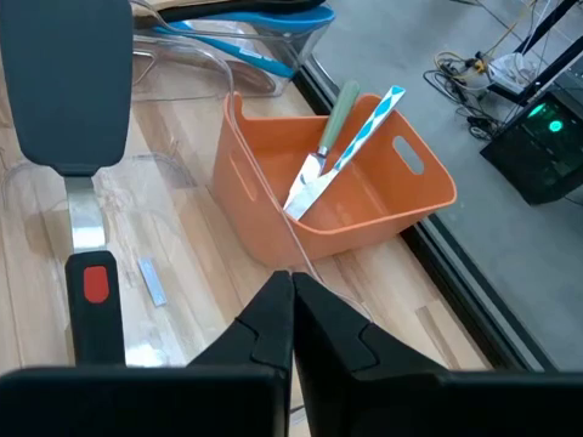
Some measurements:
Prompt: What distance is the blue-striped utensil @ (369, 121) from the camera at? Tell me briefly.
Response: The depth is 396 millimeters.

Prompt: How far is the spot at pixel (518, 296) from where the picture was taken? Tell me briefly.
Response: Its depth is about 1962 millimeters.

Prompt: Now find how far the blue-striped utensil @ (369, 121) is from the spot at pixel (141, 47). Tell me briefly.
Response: Estimated: 264 millimeters.

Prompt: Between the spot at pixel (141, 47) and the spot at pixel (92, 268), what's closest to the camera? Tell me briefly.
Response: The spot at pixel (92, 268), by the look of it.

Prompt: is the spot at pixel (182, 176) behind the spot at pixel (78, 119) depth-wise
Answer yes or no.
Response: yes

